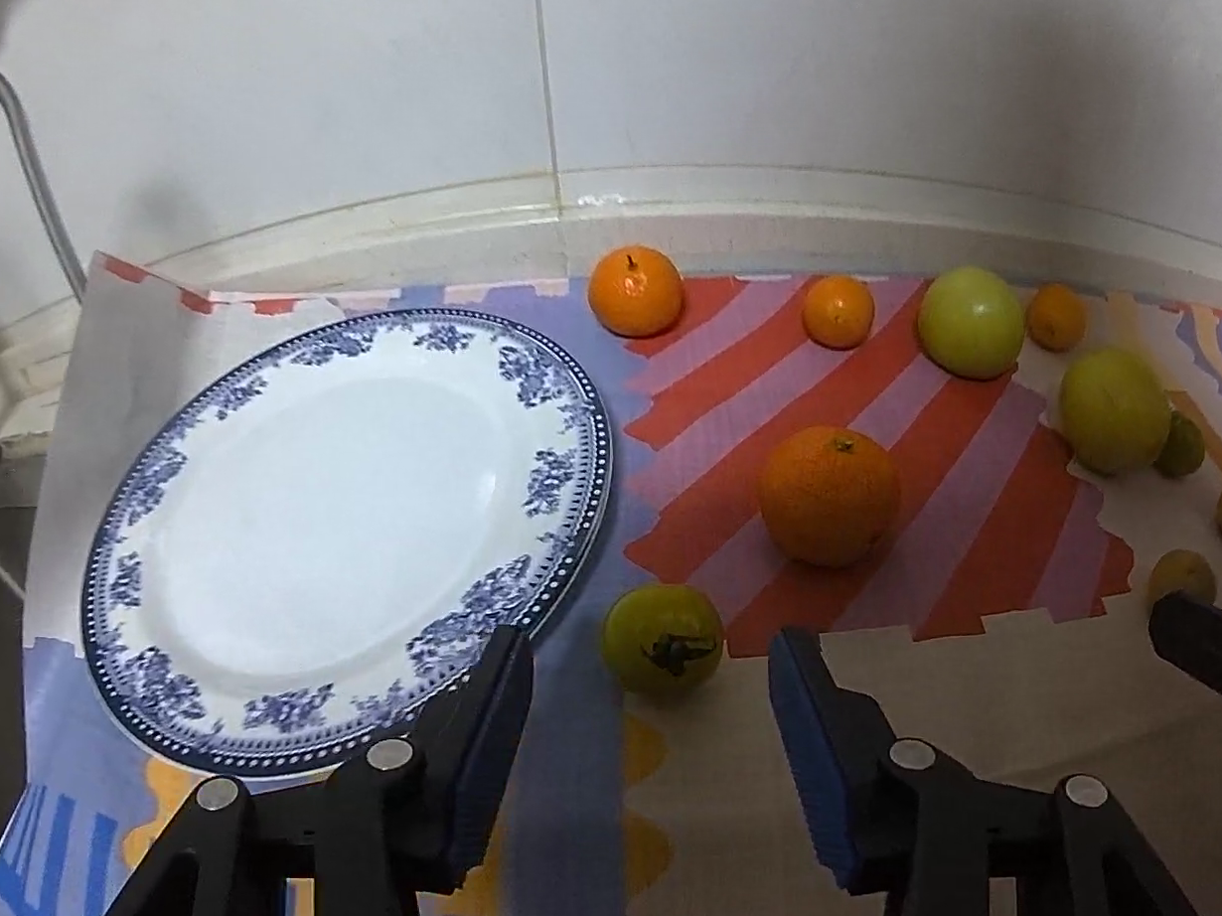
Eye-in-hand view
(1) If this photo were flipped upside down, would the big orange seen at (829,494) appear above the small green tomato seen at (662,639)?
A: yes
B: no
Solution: B: no
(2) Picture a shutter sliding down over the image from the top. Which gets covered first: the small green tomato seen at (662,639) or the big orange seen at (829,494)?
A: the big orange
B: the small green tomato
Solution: A: the big orange
